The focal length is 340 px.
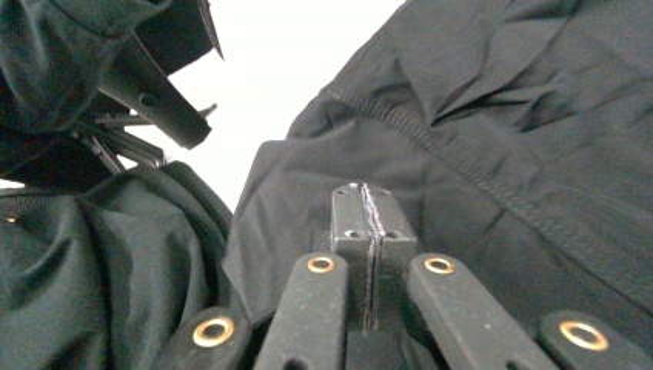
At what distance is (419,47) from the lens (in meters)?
0.163

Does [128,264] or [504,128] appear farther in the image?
[128,264]

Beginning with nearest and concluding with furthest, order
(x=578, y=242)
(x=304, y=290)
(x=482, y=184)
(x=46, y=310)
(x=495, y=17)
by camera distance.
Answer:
(x=304, y=290)
(x=578, y=242)
(x=482, y=184)
(x=495, y=17)
(x=46, y=310)

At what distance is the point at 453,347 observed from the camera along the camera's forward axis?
0.051 m

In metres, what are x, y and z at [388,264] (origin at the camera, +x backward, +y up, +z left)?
(-0.078, -0.018, -0.015)

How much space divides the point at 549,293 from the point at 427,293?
0.068 meters

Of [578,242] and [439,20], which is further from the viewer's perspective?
[439,20]

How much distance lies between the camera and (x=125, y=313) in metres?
0.247

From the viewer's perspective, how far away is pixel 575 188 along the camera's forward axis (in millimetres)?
111

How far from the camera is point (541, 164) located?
11.9 cm

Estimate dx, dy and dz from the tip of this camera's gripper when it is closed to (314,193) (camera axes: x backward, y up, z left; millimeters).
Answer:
(-50, 2, 14)

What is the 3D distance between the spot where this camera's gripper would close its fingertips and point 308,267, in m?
0.046

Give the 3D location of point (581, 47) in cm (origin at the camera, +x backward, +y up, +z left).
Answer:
(-12.6, 5.2, -9.7)

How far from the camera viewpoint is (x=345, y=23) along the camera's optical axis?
201 millimetres

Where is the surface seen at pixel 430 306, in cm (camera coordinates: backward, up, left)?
(-6.0, -2.2, -1.9)

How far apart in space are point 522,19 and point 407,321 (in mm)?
138

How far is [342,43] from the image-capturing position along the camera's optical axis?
196 mm

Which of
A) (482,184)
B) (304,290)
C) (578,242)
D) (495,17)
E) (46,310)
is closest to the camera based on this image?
(304,290)

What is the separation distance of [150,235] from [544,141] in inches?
10.96

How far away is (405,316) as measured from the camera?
7.7 centimetres

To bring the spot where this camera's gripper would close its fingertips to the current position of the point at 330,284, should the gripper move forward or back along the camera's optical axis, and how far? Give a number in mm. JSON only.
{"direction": "back", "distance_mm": 48}

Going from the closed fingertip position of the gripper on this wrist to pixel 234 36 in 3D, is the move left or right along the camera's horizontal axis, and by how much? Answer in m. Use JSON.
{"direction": "left", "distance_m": 0.081}

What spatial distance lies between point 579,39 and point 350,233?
0.123 m

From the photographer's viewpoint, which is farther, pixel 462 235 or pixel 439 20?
pixel 439 20

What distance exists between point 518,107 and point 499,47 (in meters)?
0.031

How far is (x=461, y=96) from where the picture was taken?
0.144 meters

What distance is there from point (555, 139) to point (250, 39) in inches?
8.39
